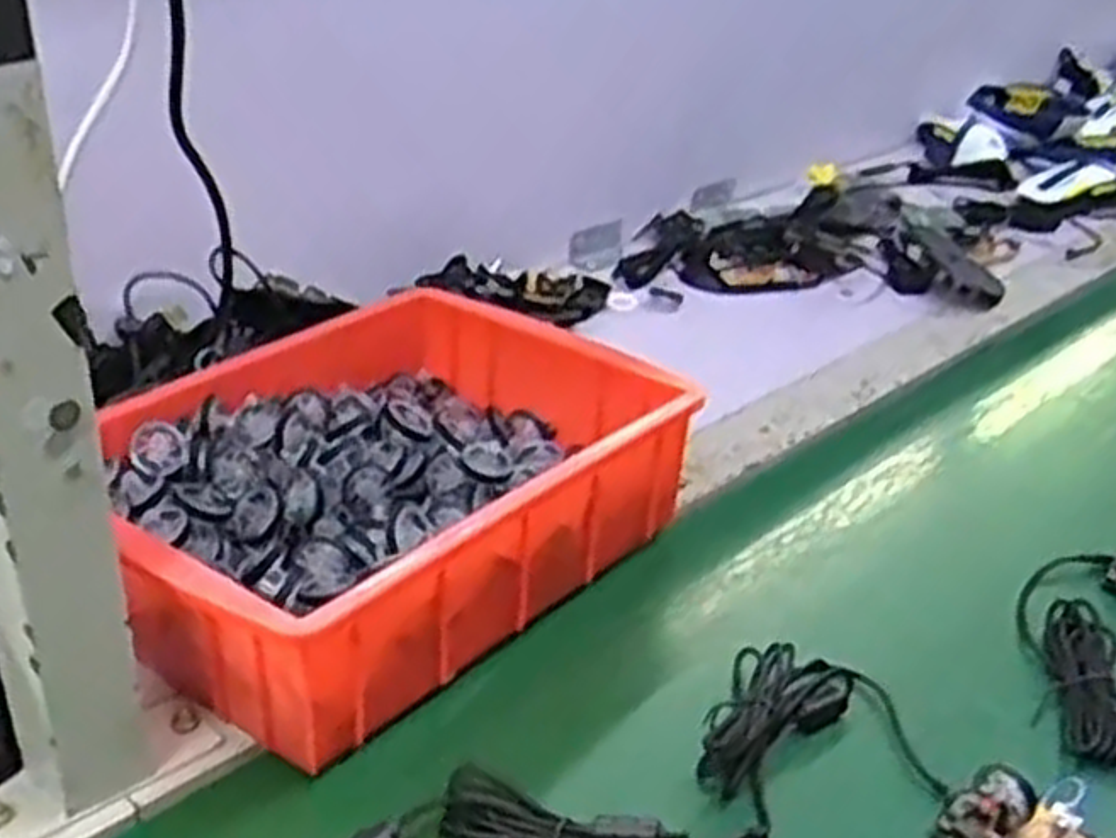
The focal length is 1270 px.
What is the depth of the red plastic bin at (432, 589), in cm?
63.6
